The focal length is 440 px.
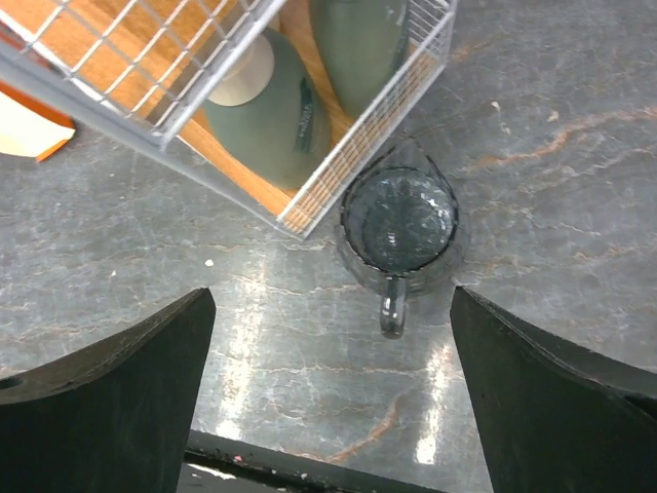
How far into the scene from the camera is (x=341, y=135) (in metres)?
0.361

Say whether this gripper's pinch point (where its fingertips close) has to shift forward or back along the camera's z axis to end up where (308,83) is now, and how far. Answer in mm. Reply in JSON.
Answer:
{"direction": "forward", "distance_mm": 139}

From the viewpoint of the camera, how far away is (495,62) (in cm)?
37.7

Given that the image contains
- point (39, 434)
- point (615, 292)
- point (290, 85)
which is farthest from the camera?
point (615, 292)

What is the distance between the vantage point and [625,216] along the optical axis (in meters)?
0.347

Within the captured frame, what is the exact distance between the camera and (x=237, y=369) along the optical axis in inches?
15.54

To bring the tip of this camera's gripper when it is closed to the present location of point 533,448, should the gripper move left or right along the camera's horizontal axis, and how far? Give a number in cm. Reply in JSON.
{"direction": "right", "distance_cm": 4.1}

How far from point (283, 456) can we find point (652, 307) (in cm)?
32.5

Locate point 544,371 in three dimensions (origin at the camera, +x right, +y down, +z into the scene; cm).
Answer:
(4.1, 2.4, 8.4)

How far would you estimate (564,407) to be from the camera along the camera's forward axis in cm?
7.7

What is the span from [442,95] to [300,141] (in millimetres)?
154

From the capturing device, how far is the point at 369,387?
0.372m

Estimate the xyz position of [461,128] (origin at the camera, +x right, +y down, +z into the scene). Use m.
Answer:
(0.114, -0.101, 0.377)

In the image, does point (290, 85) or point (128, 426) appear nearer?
point (128, 426)

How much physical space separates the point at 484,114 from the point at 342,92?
0.436ft

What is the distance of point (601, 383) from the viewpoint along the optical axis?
7.0 centimetres

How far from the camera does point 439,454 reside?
357 millimetres

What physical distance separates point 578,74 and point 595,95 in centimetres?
2.3

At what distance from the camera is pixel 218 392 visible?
0.396 meters

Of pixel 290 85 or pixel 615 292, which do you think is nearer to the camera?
pixel 290 85

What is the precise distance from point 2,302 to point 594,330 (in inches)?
21.58

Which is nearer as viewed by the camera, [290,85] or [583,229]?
[290,85]

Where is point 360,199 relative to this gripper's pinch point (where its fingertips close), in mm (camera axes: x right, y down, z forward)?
(21, -49, 147)

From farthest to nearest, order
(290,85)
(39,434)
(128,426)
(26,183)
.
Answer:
1. (26,183)
2. (290,85)
3. (128,426)
4. (39,434)

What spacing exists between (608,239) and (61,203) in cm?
50.2

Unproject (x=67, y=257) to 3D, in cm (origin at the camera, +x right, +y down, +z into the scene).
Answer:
(-25.7, 1.1, 43.7)

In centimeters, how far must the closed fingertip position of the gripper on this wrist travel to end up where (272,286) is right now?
25.2
